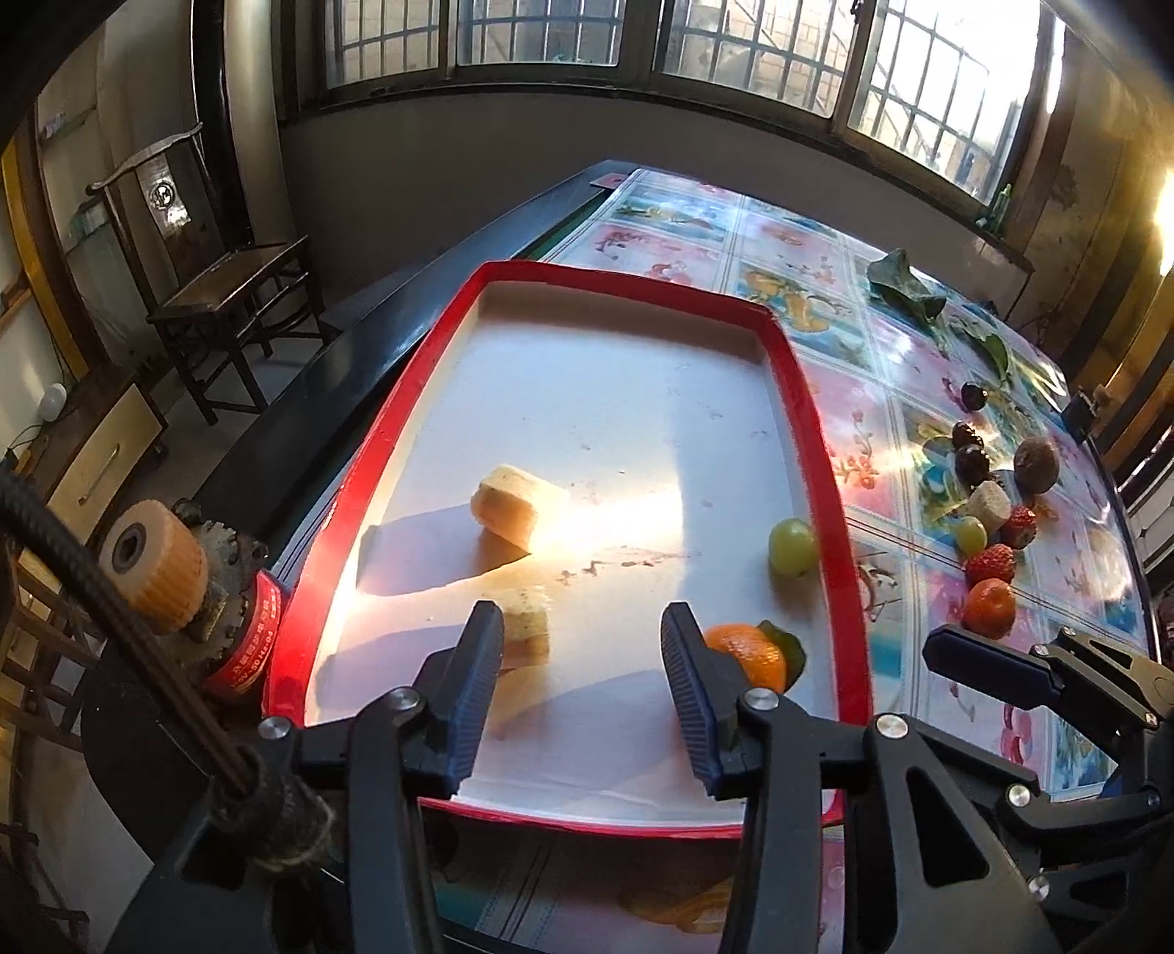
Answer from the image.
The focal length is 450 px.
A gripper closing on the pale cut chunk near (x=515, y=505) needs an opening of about 0.030 meters.
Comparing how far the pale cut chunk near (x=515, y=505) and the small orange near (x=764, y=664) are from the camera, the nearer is the small orange.
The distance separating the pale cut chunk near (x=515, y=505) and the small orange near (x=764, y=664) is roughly 0.099 meters.
